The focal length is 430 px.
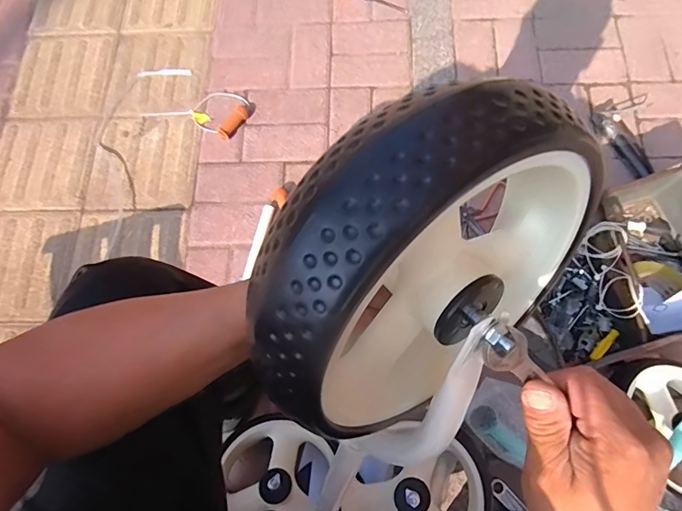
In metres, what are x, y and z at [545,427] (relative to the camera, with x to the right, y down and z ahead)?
(0.122, 0.103, 0.251)

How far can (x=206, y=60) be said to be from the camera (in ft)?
3.46

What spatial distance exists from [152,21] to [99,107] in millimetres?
260

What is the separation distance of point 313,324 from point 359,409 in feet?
0.43

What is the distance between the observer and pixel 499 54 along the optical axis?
1010 mm

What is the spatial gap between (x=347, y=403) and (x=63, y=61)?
118.1 centimetres

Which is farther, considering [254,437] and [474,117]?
[254,437]

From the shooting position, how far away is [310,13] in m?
1.08

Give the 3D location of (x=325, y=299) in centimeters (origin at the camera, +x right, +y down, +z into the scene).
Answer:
(-0.6, 1.8, 17.7)

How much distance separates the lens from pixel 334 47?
105.5 cm

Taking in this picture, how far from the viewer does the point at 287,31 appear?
107.3cm

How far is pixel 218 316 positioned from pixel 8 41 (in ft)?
4.11

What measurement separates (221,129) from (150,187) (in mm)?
202

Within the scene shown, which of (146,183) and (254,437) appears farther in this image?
(146,183)

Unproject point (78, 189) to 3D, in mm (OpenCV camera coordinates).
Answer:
(-573, -145, 984)

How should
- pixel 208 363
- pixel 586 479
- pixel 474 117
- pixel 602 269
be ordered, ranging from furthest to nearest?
1. pixel 602 269
2. pixel 208 363
3. pixel 586 479
4. pixel 474 117

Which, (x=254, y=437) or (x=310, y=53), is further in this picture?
(x=310, y=53)

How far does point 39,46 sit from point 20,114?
0.590ft

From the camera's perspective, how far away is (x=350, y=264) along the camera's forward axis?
17.1cm

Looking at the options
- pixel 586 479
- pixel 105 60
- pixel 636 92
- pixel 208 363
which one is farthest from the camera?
pixel 105 60

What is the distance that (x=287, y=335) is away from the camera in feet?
0.61

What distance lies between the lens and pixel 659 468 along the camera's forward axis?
23.9 cm

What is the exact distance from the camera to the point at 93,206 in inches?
37.88
